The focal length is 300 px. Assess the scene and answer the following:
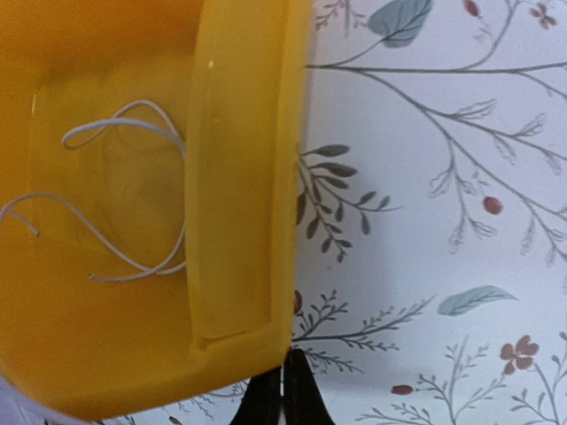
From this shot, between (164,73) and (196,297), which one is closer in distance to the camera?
(196,297)

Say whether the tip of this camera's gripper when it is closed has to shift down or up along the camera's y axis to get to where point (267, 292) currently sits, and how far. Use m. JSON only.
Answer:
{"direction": "up", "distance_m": 0.030}

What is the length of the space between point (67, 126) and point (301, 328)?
147mm

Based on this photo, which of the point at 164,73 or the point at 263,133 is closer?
the point at 263,133

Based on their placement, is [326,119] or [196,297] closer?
[196,297]

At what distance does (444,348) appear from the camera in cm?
9.3

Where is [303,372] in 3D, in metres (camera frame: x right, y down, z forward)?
(0.006, 0.046, 0.077)

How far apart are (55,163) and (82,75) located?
49mm

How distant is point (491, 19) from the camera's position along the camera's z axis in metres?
0.08

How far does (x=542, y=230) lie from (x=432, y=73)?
0.07 meters

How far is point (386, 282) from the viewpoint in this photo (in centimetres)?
9.7

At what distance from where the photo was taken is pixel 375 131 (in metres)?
0.09

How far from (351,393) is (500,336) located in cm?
6.4

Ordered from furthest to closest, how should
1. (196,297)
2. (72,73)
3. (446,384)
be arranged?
(72,73)
(446,384)
(196,297)

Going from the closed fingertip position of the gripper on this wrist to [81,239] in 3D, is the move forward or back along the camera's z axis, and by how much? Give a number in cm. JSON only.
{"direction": "forward", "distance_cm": 3.5}

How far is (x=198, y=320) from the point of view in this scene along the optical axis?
6.5cm

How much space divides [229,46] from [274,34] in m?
0.02

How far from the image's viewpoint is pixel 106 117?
0.12 metres

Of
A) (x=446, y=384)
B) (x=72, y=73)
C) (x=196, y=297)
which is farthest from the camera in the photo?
(x=72, y=73)

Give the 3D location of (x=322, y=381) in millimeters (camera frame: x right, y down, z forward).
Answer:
(17, 69, 107)

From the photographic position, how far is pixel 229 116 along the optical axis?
0.07 metres

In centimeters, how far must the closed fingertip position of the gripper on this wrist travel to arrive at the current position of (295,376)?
2.1

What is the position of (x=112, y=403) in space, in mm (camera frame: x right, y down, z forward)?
(-34, 40, 46)

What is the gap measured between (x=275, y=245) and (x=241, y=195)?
0.02 metres

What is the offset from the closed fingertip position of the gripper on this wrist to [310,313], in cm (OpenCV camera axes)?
(1.0, -1.4, 1.1)

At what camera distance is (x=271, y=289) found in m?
0.08

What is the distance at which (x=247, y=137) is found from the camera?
7.0 cm
